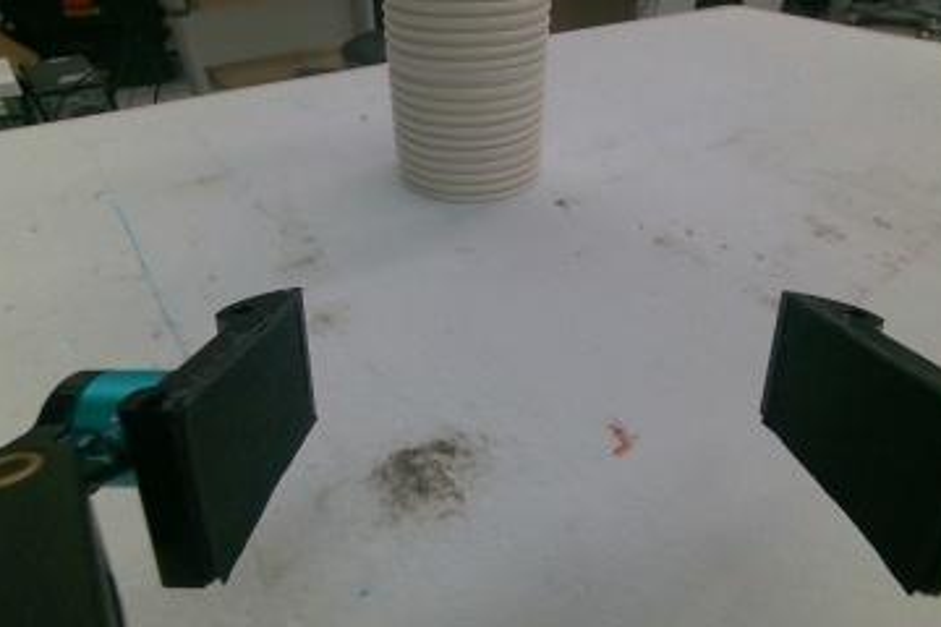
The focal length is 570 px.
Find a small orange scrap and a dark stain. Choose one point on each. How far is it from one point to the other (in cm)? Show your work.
Small orange scrap: at (618, 432), depth ≈ 16.2 cm
Dark stain: at (419, 479), depth ≈ 14.9 cm
Offset in the image plane ≈ 5.6 cm
Depth offset = 16.2 - 14.9 = 1.3 cm
Straight-line distance = sqrt(offset in the image plane^2 + depth offset^2) = sqrt(5.6^2 + 1.3^2) = 5.7 cm
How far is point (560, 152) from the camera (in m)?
0.315
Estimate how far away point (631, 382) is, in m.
0.178
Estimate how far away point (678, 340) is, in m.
0.194
